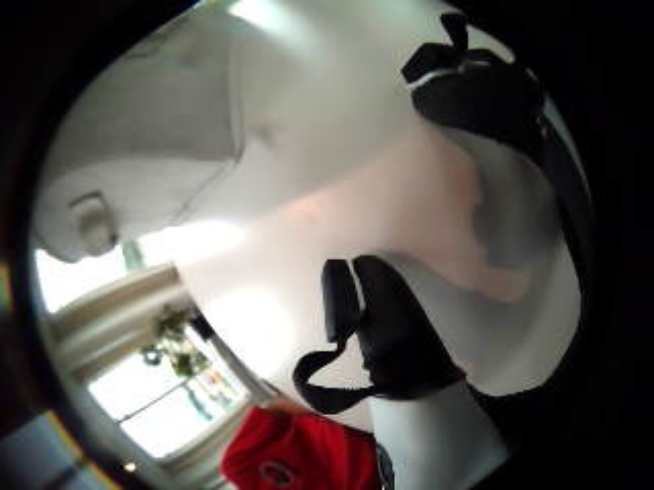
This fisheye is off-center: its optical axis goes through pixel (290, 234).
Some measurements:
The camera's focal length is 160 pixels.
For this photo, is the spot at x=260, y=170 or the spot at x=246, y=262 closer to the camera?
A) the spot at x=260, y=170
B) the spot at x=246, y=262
A
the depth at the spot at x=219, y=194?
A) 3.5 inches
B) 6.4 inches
A
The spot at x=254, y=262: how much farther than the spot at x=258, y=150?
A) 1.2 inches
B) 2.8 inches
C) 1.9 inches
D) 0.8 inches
D
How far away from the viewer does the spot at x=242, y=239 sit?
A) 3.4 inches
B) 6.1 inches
A
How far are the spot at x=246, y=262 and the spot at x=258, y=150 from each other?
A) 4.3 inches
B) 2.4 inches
B
